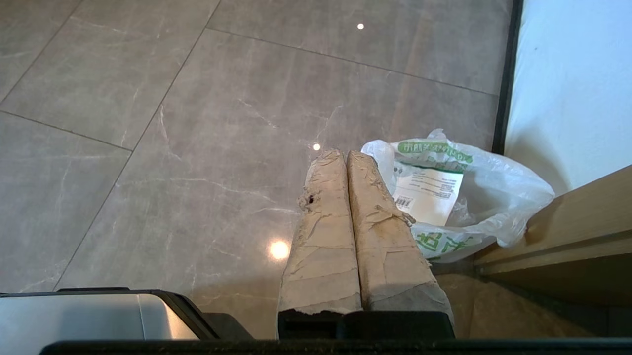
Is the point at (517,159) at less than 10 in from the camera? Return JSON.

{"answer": false}

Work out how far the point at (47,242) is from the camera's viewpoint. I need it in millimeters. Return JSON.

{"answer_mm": 687}

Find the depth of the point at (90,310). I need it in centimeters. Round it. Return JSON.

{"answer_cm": 40}

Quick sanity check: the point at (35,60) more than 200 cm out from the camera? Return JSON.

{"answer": false}

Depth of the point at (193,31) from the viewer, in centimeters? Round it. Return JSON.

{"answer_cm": 90}

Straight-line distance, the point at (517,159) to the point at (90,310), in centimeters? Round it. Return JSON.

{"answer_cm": 74}

